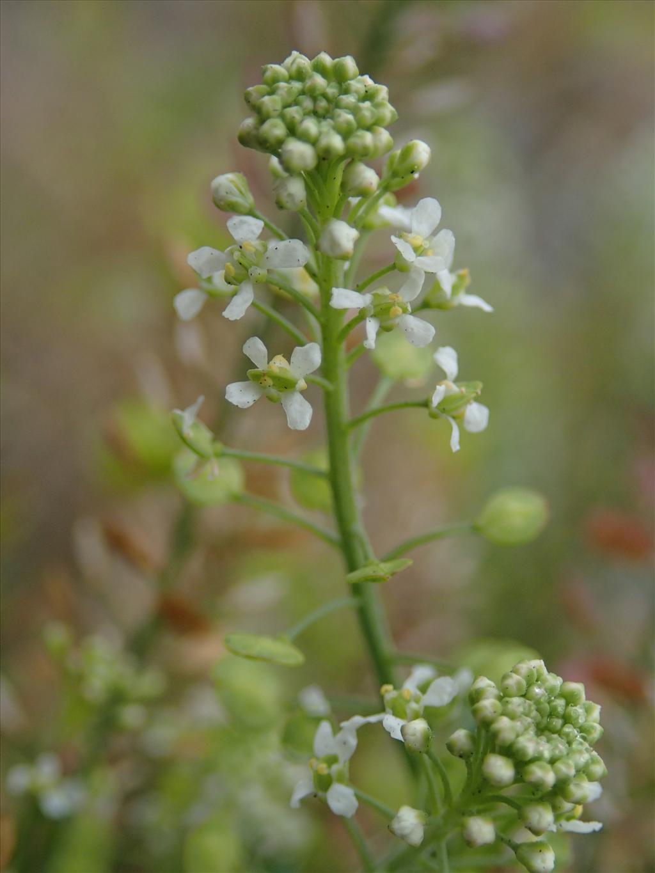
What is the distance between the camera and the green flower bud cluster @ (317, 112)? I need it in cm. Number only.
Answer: 4.6
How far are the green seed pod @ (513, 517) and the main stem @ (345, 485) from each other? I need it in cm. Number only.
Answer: 0.8
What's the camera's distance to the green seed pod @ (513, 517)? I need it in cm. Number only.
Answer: 5.5
